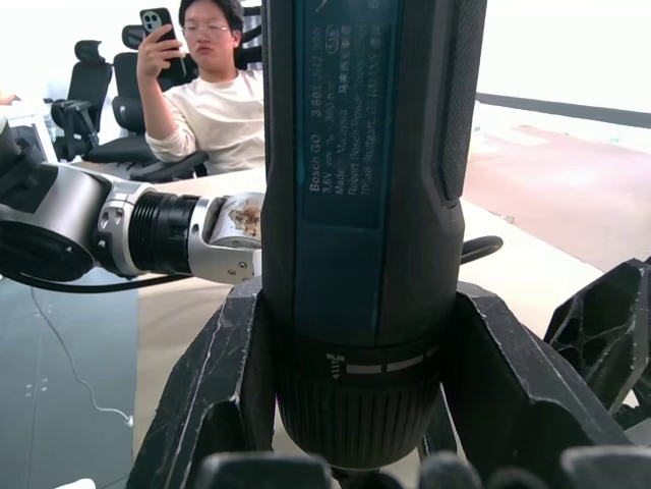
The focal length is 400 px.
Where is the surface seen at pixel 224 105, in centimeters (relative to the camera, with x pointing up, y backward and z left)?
(38.0, -110.9, 28.1)

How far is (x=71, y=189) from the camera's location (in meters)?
0.243

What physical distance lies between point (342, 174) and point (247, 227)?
0.638 feet

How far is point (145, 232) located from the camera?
25.4 cm

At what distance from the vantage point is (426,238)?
0.212ft

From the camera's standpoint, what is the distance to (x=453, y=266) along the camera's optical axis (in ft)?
0.233

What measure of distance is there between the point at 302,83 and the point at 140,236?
0.225 meters

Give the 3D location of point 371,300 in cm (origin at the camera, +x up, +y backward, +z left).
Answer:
(-1.0, -6.7, -0.8)

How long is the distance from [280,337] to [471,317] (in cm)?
3.6

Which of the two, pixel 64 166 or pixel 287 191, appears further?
pixel 64 166

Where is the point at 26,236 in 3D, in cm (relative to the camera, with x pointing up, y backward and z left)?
(0.3, -23.0, 17.3)

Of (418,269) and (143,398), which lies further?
(143,398)

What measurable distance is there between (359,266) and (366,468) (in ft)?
0.156

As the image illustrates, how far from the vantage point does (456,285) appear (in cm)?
7.5

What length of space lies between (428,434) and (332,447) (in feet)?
0.081

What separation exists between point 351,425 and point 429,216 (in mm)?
44

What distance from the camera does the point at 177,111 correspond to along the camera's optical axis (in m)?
1.088

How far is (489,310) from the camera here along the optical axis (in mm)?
72

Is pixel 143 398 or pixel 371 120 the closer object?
pixel 371 120

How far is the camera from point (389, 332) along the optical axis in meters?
0.069

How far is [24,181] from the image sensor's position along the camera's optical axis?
226 mm
